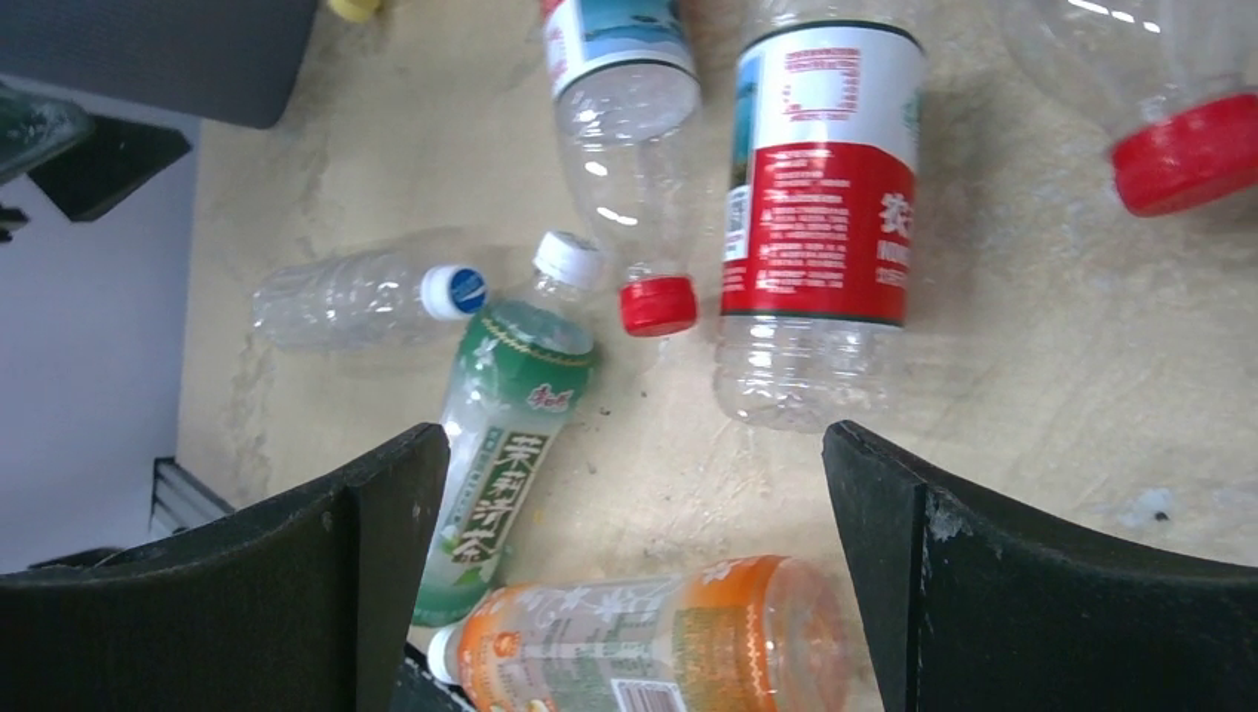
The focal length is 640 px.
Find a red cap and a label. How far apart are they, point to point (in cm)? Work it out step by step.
Red cap: at (1186, 162), depth ≈ 15.3 cm
Label: at (819, 206), depth ≈ 19.4 cm
Difference in the image plane ≈ 7.8 cm
Depth difference = 19.4 - 15.3 = 4.1 cm
Distance = √(difference in the image plane² + depth difference²) = √(7.8² + 4.1²) = 8.8 cm
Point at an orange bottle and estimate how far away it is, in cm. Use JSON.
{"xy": [709, 641], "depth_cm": 21.4}
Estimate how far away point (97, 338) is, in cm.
68.8
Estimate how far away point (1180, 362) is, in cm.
18.6
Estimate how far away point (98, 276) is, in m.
0.68
